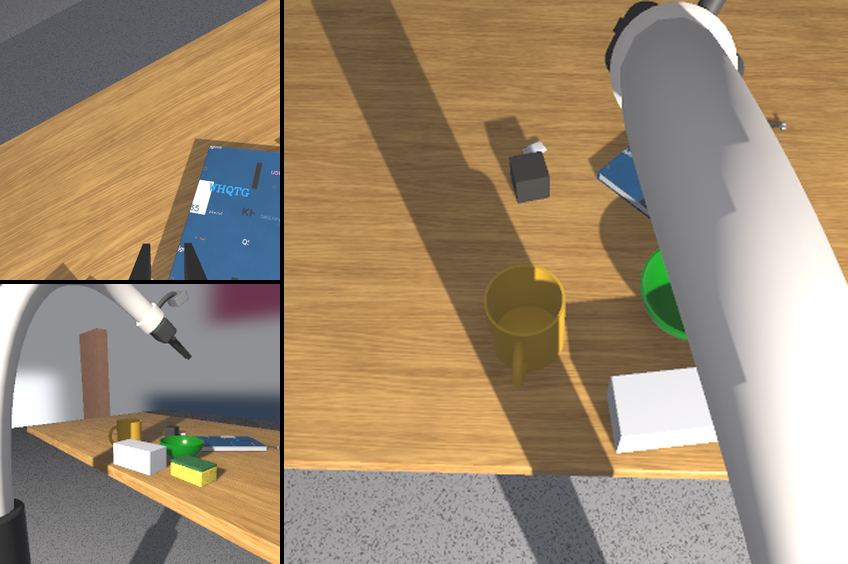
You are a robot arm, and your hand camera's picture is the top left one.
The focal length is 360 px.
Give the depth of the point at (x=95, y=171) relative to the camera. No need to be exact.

In this image, the depth of the point at (x=95, y=171) is roughly 59 centimeters.

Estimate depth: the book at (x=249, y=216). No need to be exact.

The estimated depth of the book at (x=249, y=216) from the camera is 44 centimeters.

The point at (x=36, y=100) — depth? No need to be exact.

The distance from the camera to the point at (x=36, y=100) is 181 centimeters.

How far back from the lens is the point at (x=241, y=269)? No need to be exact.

The estimated depth of the point at (x=241, y=269) from the camera is 40 centimeters.

